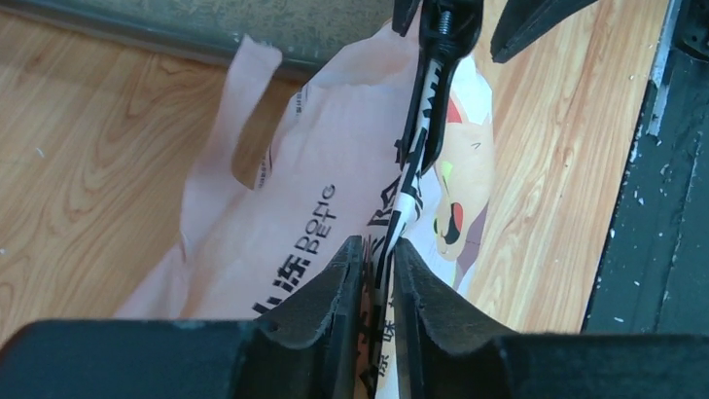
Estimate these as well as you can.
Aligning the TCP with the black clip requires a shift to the right.
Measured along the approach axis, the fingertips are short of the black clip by seven centimetres.
